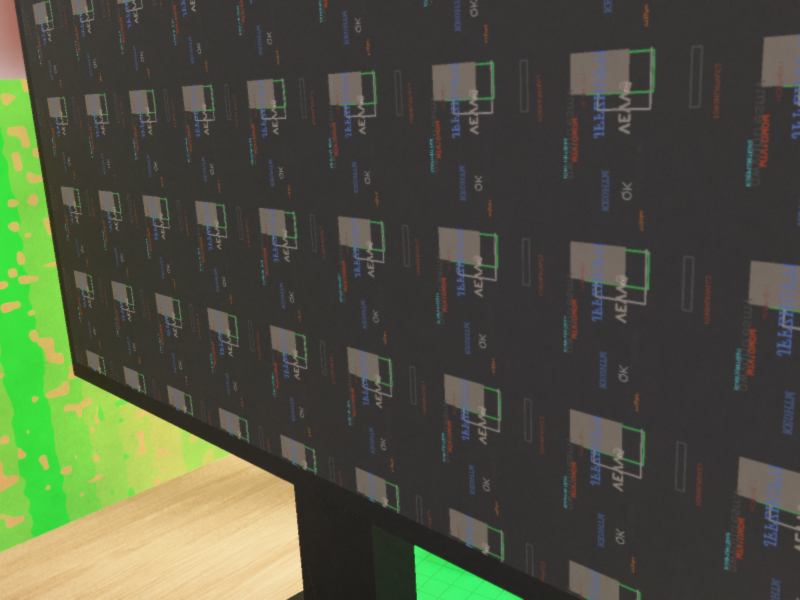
Q1. Which is closer: the spot at (265, 456), the spot at (444, 489)? Tell me briefly.
A1. I'd say the spot at (444, 489).

Q2. In three-dimensional space, how far apart are the spot at (361, 584) and the spot at (62, 251)? Answer in cm. Tell me briefly.
A2. About 28.8 cm apart.

Q3. What's the depth of the spot at (62, 251) in this frame? Answer in cm. Tell me briefly.
A3. The camera is 50.3 cm from the spot at (62, 251).

Q4. What's the camera's distance to the spot at (160, 97)? Answer in cm. Tell me briefly.
A4. I'd estimate 37.8 cm.

Q5. Which is more close to camera, the spot at (361, 584) or the spot at (543, 400)? Tell me briefly.
A5. The spot at (543, 400) is nearer the lens.

